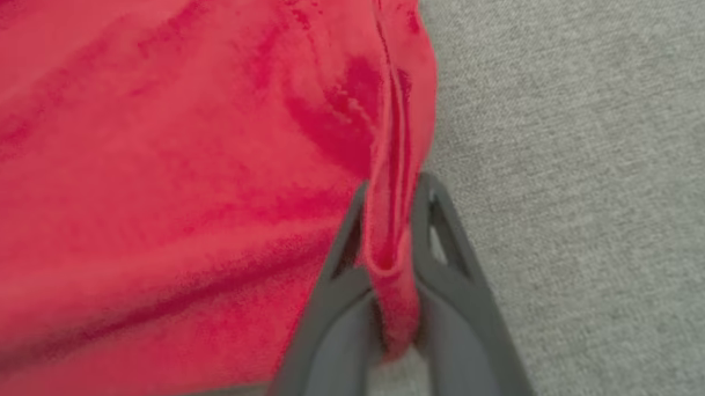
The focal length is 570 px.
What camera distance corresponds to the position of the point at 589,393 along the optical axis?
0.402 feet

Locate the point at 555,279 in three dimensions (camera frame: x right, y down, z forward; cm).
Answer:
(4.7, 1.9, 13.2)

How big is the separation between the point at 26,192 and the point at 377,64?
0.101 meters

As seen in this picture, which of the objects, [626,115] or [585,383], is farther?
[626,115]

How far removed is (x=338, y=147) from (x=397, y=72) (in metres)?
0.025

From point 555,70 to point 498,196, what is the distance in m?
0.042

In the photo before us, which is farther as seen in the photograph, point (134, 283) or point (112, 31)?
point (112, 31)

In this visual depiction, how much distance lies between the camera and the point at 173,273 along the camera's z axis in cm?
13.8

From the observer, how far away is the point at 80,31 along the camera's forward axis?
7.09 inches

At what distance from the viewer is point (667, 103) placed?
14.5cm

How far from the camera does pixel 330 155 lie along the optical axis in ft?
0.480

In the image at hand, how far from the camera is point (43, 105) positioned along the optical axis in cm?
16.5

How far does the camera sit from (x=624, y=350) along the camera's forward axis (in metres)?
0.124

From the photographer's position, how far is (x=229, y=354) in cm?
13.5

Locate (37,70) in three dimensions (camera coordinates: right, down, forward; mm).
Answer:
(-95, -39, 174)

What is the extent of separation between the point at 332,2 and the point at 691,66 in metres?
0.100

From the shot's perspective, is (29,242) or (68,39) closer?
(29,242)
